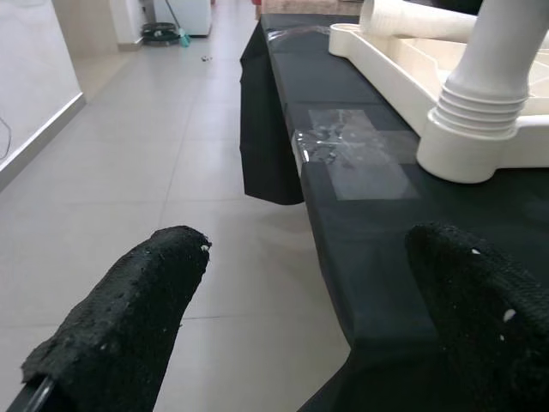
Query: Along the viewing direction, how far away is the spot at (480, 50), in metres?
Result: approximately 0.213 m
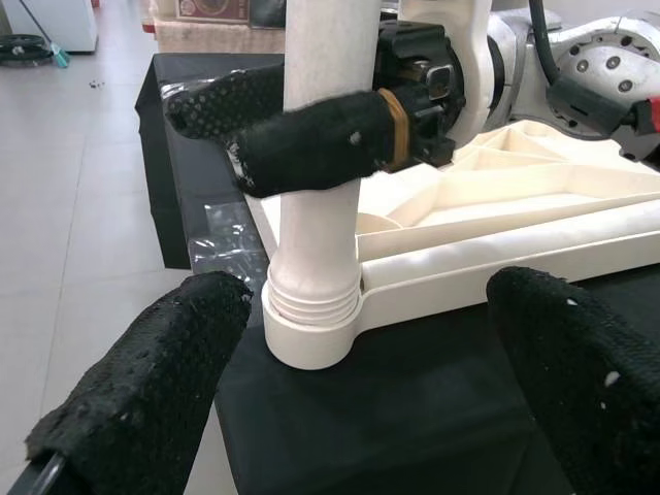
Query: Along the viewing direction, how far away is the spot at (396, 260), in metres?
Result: approximately 0.281 m
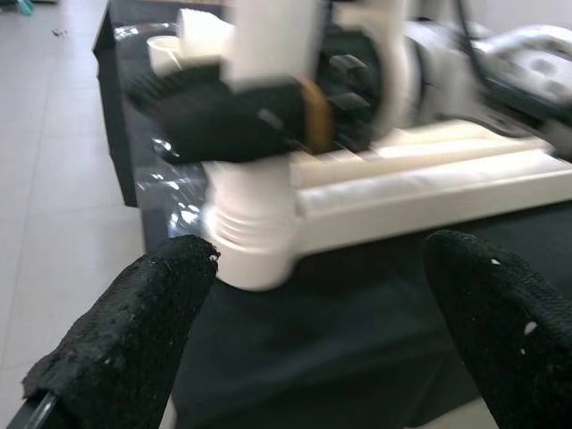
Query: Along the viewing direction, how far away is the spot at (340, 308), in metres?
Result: approximately 0.256 m
